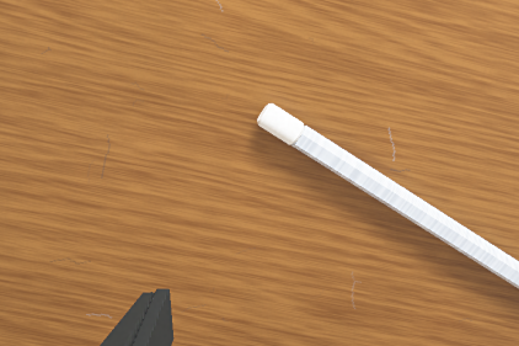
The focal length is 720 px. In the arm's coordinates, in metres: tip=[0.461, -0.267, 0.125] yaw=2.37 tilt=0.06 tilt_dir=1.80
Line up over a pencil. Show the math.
Pencil: at (412, 208)
Spot straight below the gripper: (339, 104)
Error right in the picture ≈ 0.024 m
Error up in the picture ≈ -0.036 m
Picture right, in the arm's axes = (cos(yaw), sin(yaw)) = (cos(2.37), sin(2.37)) = (-0.717, 0.697)
Picture up, in the arm's axes = (-sin(yaw), cos(yaw)) = (-0.697, -0.717)
Move = error right · picture right + error up · picture up = 0.024 · (-0.717, 0.697) + (-0.036) · (-0.697, -0.717) = (0.008, 0.043) m
Goal = tip + move = (0.461, -0.267) + (0.008, 0.043) = (0.469, -0.224) m
Length of the move = √(0.008² + 0.043²) = 0.044 m
Lined up already (within 0.02 m)? 0.044 ≥ 0.02, so no
